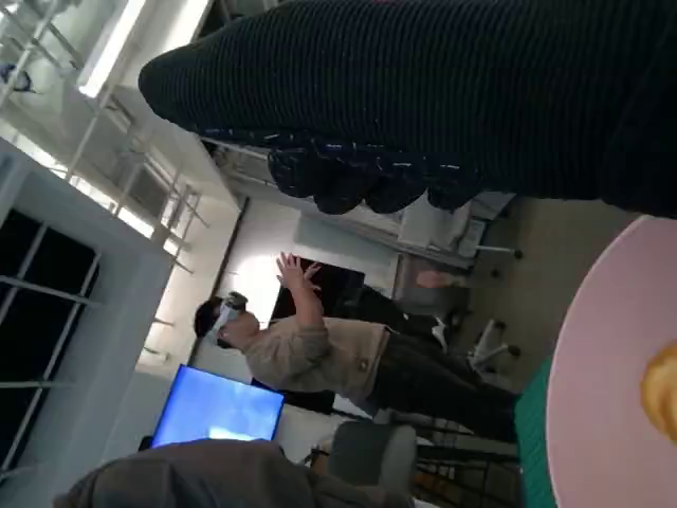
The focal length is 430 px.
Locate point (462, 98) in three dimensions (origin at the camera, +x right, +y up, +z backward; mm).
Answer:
(22, 27, -75)

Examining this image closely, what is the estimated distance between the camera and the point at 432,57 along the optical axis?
0.252ft

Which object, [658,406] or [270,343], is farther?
[270,343]

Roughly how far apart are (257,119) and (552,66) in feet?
0.19

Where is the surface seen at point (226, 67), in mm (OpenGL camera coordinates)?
(-24, 40, -91)

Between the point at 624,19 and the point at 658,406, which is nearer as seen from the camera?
the point at 624,19

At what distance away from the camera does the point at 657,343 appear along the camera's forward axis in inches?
9.55

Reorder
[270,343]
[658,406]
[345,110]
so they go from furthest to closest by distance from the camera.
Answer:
[270,343] > [658,406] > [345,110]

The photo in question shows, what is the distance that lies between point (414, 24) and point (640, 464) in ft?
0.88

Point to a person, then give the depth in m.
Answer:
(307, 344), 1.382 m

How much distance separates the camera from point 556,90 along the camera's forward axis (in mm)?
67

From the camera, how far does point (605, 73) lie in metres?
0.06

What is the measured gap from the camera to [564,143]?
6.9cm

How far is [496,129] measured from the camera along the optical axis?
7.4 cm

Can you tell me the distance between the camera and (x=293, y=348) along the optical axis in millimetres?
1404

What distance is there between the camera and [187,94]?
0.09m

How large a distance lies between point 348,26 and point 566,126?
45 millimetres

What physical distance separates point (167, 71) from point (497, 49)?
71 millimetres
